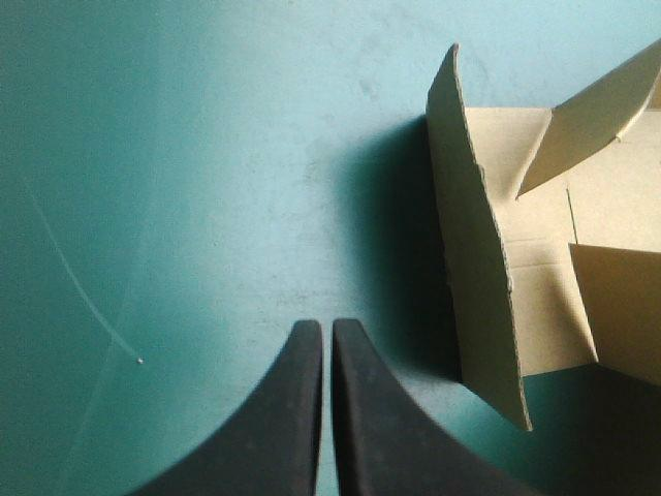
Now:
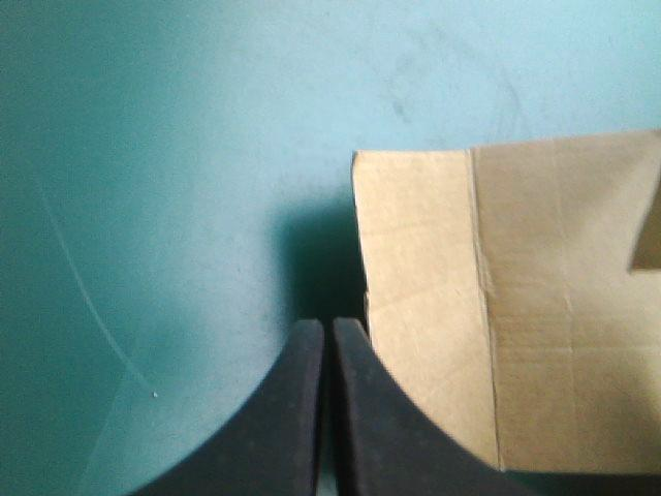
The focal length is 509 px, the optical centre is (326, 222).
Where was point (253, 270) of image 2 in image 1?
[230, 244]
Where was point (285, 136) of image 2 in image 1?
[255, 119]
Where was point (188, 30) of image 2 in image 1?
[159, 27]
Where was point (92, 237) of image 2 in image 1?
[77, 219]
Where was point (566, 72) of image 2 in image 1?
[535, 42]
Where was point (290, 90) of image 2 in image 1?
[258, 75]
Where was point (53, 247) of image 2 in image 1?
[42, 230]
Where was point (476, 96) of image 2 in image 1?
hidden
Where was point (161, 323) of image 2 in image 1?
[144, 296]
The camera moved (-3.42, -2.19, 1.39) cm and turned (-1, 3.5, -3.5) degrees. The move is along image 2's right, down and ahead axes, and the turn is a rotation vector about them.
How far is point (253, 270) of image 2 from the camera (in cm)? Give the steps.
Same point in image 1: (230, 244)
Lens distortion: small
With the camera's turn undone = (230, 244) rotated by (1, -3.5, 3.5) degrees = (197, 228)
Parallax in x = 197 - 253 = -56 px
Pixels from centre = 197 - 326 = -129 px
Depth = (focal length · move right - pixels from centre · move ahead) / parallax = (509 · (-3.42) - (-129) · 1.39) / (-56) = (-1740.78 - (-179.31)) / (-56) = -1561.47 / (-56) = 27.9 cm
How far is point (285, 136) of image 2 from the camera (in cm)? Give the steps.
Same point in image 1: (255, 119)
Lens distortion: small
With the camera's turn undone = (255, 119) rotated by (1, -3.5, 3.5) degrees = (229, 103)
Parallax in x = 229 - 285 = -56 px
Pixels from centre = 229 - 326 = -97 px
Depth = (focal length · move right - pixels from centre · move ahead) / parallax = (509 · (-3.42) - (-97) · 1.39) / (-56) = (-1740.78 - (-134.83)) / (-56) = -1605.95 / (-56) = 28.7 cm
